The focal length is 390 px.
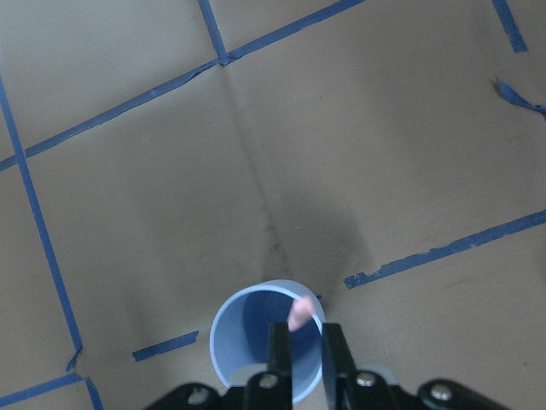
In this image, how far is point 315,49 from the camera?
0.365 meters

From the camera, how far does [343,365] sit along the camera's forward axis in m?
0.125

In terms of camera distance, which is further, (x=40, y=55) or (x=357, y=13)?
(x=40, y=55)

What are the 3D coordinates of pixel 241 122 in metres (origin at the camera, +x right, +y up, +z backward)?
(-0.035, 0.076, -0.377)

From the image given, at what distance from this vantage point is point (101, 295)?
1.315 ft

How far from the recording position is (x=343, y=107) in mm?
359

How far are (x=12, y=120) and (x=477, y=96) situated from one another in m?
0.468

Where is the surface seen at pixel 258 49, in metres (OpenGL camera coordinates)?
(-0.019, 0.145, -0.376)

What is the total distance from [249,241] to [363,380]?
0.263 meters

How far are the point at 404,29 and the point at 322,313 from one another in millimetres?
258

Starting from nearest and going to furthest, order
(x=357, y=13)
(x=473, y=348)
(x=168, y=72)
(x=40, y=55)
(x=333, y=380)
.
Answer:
(x=333, y=380)
(x=473, y=348)
(x=357, y=13)
(x=168, y=72)
(x=40, y=55)

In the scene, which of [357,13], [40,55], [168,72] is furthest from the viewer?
[40,55]

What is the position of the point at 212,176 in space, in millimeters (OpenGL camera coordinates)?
(-63, 25, -381)

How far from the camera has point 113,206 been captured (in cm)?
40.0

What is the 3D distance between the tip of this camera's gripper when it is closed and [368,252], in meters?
0.204

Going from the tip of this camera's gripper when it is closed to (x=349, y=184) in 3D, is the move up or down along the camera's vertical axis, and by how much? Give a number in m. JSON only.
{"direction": "up", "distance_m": 0.076}

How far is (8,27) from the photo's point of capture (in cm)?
43.2

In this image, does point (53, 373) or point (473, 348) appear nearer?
point (473, 348)

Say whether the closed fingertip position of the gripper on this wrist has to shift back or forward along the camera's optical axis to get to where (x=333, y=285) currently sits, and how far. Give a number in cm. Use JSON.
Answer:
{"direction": "forward", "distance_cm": 19.6}

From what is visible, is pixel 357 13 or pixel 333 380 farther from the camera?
pixel 357 13

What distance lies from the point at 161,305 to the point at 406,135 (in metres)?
0.281

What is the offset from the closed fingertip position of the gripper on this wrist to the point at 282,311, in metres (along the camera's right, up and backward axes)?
(-0.007, -0.037, -0.192)

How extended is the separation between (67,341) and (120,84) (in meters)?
0.270

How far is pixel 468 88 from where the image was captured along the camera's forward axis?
0.338 meters

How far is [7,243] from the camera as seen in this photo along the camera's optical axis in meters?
0.424

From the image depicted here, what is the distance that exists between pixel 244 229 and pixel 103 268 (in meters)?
0.154

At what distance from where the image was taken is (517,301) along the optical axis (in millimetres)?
327
